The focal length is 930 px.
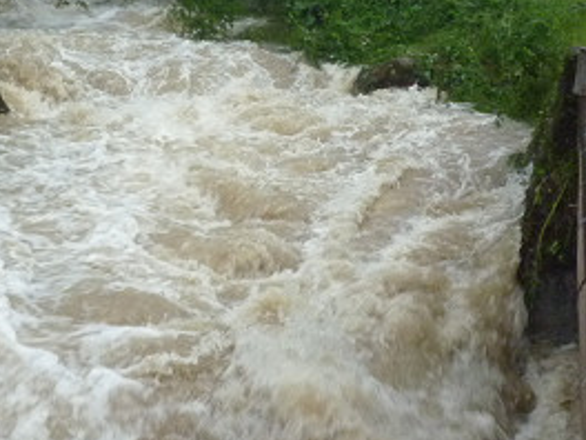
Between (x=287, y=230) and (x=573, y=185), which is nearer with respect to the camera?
(x=573, y=185)

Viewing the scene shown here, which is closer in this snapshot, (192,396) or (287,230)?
(192,396)

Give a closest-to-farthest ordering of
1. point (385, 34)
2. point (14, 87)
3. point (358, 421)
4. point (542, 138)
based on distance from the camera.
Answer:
point (358, 421) < point (542, 138) < point (14, 87) < point (385, 34)

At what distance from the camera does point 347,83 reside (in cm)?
1467

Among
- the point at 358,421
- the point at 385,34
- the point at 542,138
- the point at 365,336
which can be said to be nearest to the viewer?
the point at 358,421

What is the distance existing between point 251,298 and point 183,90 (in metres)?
7.85

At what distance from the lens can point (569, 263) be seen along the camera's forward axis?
21.4 ft

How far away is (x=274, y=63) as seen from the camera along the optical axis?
52.3ft

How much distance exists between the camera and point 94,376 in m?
5.84

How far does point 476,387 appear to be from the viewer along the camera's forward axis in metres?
6.05

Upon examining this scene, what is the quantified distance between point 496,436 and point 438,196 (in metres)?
4.10

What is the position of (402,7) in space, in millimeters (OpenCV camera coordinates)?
(1989, -3962, 18022)

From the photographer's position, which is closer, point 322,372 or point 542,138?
point 322,372

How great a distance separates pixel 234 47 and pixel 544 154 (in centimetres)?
1054

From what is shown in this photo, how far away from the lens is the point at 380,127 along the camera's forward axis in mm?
12149

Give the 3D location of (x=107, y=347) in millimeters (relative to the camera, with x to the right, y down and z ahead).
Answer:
(-1267, 876, 6225)

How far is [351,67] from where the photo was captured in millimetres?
15303

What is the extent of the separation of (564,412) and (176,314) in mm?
2660

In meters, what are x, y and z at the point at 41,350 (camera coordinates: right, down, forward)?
(-1.73, 0.89, 6.18)

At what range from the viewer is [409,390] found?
19.4 ft

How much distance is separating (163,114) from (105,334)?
7028mm

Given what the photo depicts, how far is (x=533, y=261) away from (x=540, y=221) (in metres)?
0.30

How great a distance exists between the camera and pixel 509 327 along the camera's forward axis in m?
6.61
